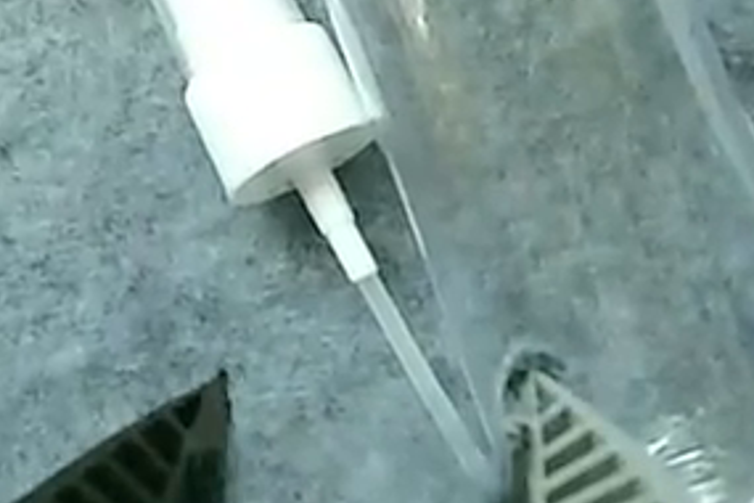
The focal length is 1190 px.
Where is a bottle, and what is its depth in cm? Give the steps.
Position in the image: (601, 242)
Edge pixels: (389, 158), (701, 33)
Span in pixels = sqrt((701 - 389)^2 + (158 - 33)^2) = 336 px
True span: about 4.5 cm
Depth = focal length * true span / span in pixels = 1190 * 4.5 / 336 = 15.9 cm
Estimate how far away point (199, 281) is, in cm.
17.8
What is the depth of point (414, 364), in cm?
17.0
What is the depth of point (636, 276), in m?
0.164
